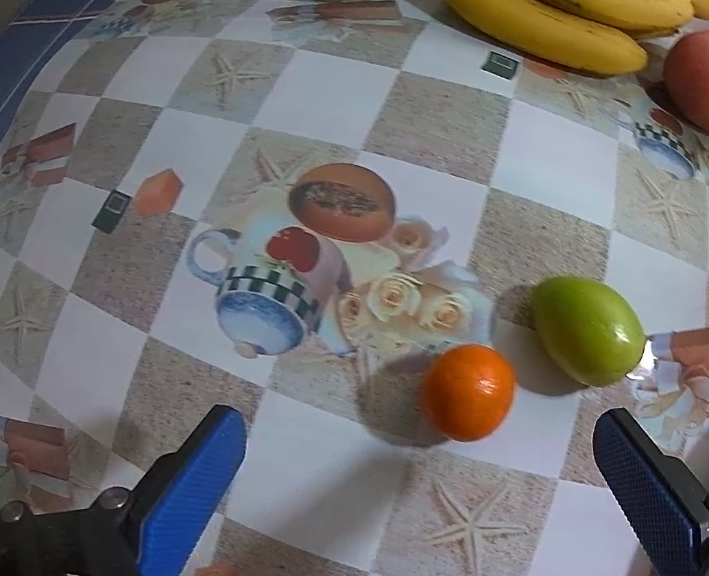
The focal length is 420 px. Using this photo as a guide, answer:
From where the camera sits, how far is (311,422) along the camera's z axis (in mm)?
171

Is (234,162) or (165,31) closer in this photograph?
(234,162)

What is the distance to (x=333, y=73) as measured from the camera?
224 mm

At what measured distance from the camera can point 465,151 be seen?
0.656 ft

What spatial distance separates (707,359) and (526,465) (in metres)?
0.114

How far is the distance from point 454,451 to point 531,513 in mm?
45

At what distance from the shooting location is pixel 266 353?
18.2 cm

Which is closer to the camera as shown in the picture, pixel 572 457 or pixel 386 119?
pixel 572 457

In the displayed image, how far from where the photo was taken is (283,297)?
0.188 metres

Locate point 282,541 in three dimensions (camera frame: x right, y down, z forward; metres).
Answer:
(-0.034, 0.107, 0.156)

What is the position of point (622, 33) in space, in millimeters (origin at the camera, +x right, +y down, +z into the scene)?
(161, -162, 188)

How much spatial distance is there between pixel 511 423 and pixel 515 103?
0.170 meters

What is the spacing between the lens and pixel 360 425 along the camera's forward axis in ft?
0.554

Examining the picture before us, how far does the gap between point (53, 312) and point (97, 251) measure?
0.045 meters

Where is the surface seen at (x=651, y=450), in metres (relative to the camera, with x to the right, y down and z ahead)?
(0.068, 0.039, 0.075)

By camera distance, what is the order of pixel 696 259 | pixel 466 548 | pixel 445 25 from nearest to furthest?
pixel 466 548, pixel 696 259, pixel 445 25

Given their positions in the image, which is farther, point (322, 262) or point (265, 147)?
point (265, 147)

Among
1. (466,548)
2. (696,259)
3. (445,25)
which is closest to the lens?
(466,548)

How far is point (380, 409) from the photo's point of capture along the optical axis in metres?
0.170

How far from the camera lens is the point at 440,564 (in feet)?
0.483

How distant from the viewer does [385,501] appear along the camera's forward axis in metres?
0.158

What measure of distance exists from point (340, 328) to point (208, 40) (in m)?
0.221

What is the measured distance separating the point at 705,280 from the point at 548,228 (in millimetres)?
100
